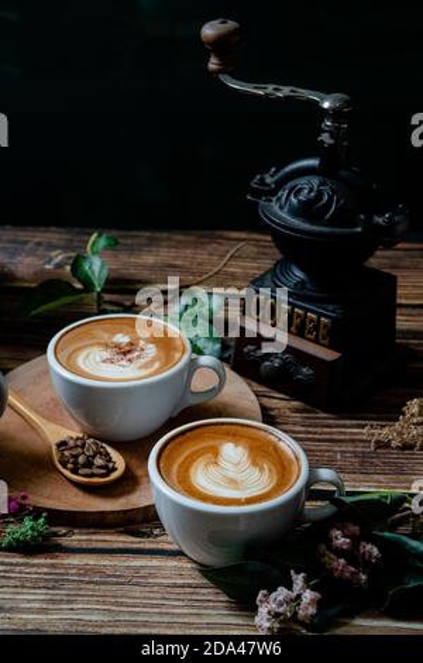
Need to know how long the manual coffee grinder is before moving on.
282 mm
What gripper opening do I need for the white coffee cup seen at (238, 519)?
113 mm
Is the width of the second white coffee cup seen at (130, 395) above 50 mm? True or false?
True
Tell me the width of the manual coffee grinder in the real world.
111 mm
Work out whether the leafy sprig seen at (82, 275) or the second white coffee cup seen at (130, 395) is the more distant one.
The leafy sprig
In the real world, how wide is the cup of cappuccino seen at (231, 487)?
88 mm
